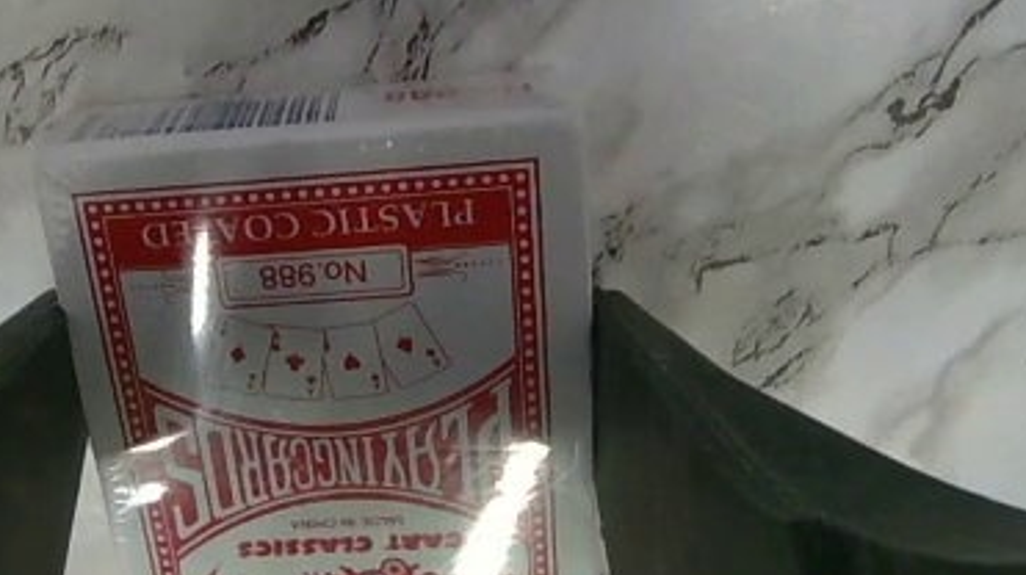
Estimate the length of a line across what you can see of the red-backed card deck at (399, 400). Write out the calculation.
Physical size ≈ 6.3 cm
Edges: (90, 417), (587, 391)
Apparent size = √((587 - 90)² + (417 - 391)²) = 498 px
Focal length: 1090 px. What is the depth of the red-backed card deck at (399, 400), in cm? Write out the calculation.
Depth = focal length · physical size / apparent size = 1090 · 6.3 / 498 = 13.8 cm
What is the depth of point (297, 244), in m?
0.128
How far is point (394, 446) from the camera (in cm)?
13.7
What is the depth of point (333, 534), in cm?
14.2
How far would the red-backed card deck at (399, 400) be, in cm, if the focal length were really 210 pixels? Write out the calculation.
Depth = focal length · physical size / apparent size = 210 · 6.3 / 498 = 2.7 cm
